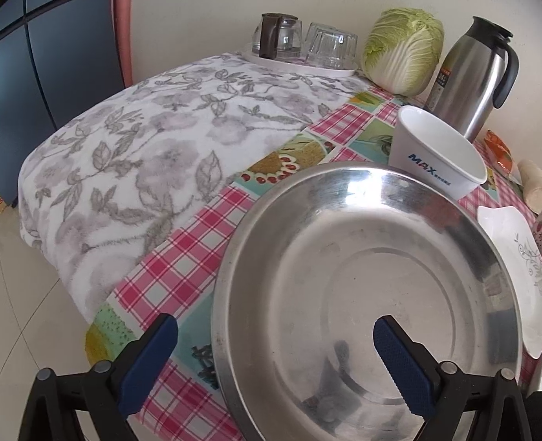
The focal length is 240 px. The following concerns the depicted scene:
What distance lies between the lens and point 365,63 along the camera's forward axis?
396 millimetres

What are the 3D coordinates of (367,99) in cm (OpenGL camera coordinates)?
(16.2, 21.2, -35.4)

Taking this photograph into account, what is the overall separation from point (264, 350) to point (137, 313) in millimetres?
80

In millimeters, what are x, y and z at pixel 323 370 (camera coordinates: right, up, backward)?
(30, -84, -115)

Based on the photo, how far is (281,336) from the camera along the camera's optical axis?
0.125m

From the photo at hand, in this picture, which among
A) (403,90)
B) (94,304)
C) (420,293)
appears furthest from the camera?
(403,90)

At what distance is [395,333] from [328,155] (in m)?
0.188

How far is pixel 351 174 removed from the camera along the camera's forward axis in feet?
0.570

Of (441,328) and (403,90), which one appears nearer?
(441,328)

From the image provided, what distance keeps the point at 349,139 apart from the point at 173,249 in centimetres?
22.3

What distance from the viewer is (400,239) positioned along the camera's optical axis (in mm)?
177

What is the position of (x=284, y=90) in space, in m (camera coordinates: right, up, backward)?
(0.019, 0.199, -0.330)

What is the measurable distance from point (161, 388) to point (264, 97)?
0.340 metres

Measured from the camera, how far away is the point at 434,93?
0.341m

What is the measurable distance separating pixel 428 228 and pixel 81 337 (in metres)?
0.285

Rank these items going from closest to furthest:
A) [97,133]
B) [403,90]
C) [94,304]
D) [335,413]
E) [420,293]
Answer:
1. [335,413]
2. [94,304]
3. [420,293]
4. [97,133]
5. [403,90]

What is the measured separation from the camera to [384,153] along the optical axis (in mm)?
254

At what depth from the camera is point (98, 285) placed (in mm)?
131

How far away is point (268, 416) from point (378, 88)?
1.832ft

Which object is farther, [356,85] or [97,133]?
[356,85]

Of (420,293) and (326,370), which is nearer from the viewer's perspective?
(326,370)

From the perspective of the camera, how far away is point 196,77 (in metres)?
0.354

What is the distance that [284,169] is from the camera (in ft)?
0.700
